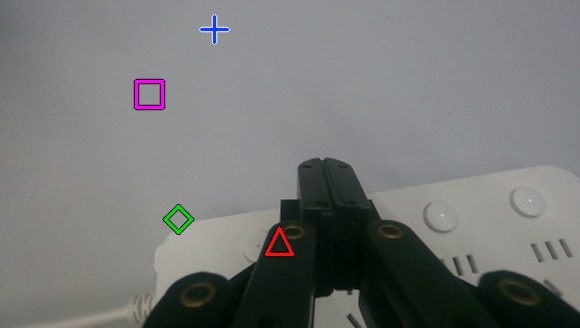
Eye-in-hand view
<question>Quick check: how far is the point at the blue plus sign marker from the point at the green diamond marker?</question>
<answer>15.5 cm</answer>
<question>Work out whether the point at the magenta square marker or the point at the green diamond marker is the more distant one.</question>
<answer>The point at the magenta square marker</answer>
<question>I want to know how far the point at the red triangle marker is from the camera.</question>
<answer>6.8 cm</answer>
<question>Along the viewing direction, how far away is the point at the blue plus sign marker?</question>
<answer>23.8 cm</answer>
